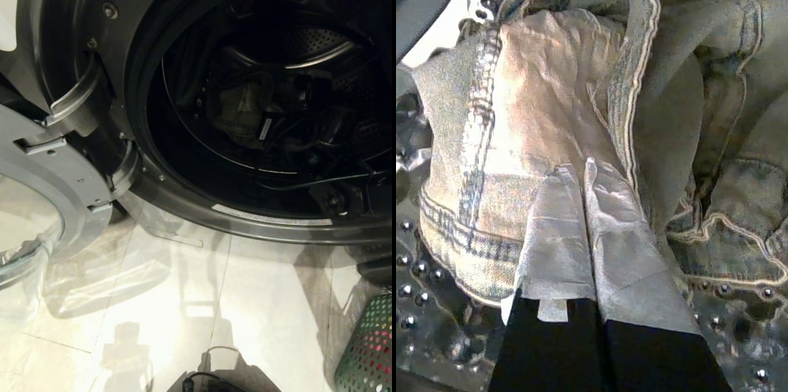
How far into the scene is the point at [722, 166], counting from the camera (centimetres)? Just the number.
26.9
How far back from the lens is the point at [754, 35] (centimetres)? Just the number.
25.4
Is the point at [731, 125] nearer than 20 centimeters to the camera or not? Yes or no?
No
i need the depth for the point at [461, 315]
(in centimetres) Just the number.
25.7
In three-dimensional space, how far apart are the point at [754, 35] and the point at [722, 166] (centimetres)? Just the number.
7.1
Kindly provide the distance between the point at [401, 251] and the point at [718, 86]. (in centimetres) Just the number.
21.1
